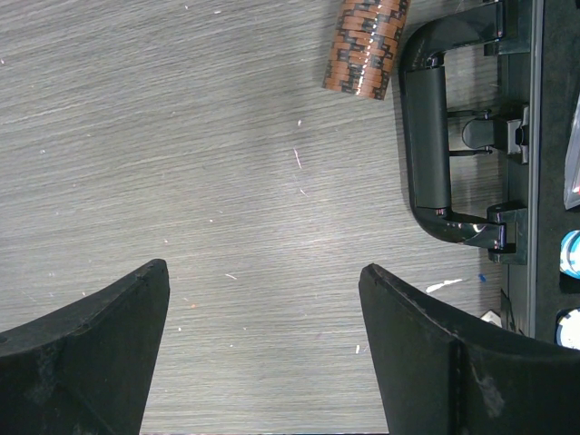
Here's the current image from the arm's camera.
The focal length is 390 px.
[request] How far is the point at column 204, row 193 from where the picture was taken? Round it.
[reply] Approximately 30 cm.
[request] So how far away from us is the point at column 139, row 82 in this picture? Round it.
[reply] Around 28 cm.
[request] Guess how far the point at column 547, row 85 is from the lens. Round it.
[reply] Looks like 21 cm.
